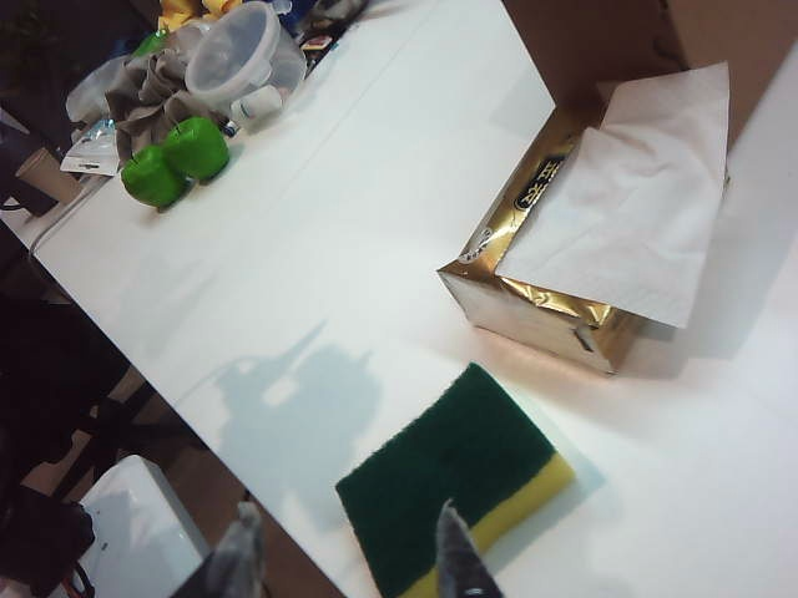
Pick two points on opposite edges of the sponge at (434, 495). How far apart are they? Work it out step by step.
Actual span ~ 10.0 cm
Edge pixels: (364, 555), (528, 417)
Span in the image = sqrt((528 - 364)**2 + (555 - 417)**2) = 214 px
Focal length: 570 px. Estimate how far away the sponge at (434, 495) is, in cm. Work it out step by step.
Depth = focal length * actual span / span in the image = 570 * 10.0 / 214 = 26.6 cm
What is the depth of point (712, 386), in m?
0.25
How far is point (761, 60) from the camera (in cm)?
31.7
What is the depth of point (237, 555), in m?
0.08
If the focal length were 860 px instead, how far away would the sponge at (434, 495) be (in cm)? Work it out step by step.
Depth = focal length * actual span / span in the image = 860 * 10.0 / 214 = 40.2 cm
